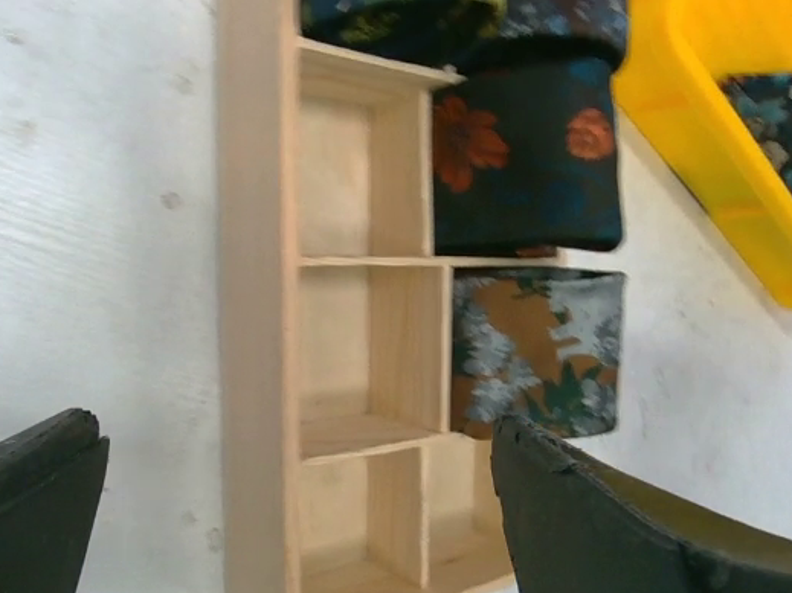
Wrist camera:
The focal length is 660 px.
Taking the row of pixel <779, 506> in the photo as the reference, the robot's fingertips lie above it.
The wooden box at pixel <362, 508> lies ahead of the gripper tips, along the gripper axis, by 0.06 metres.
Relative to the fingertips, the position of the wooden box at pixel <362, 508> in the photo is lower.
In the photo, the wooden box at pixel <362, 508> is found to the right of the gripper.
